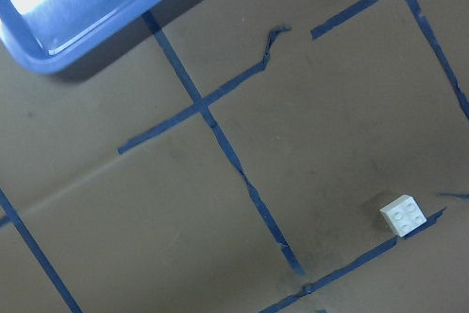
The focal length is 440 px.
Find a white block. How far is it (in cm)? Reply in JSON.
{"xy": [402, 214], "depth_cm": 45.8}
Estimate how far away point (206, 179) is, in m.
0.474
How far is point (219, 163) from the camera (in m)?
0.472
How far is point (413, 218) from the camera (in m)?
0.459
